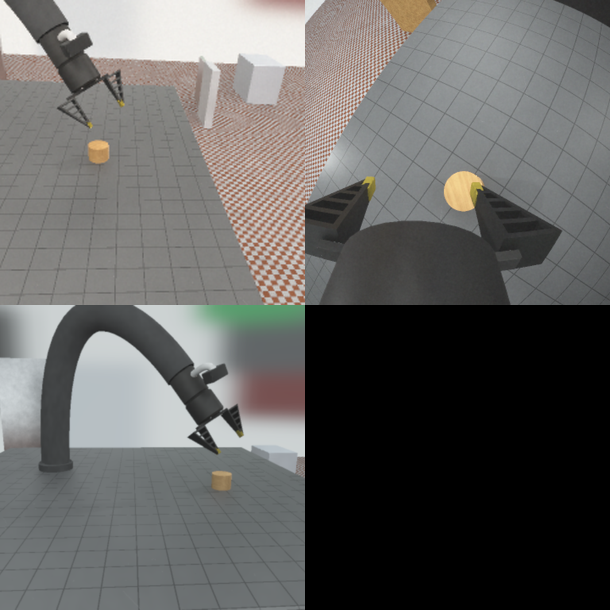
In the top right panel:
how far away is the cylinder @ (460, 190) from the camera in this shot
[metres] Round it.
It's 0.20 metres away.

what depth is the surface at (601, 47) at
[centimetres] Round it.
I'd say 22 centimetres.

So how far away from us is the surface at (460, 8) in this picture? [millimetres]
About 285 millimetres from the camera.

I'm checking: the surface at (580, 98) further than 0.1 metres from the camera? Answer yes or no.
yes

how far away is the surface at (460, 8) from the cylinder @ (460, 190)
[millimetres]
Around 321 millimetres.

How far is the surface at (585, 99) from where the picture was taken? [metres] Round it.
0.21 metres.

